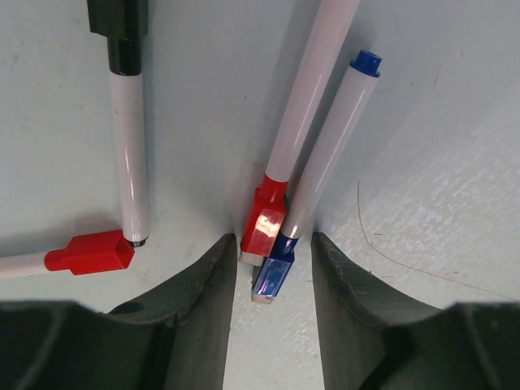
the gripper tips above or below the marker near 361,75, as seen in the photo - Below.
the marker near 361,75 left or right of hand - Right.
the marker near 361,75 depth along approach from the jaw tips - 0.4 in.
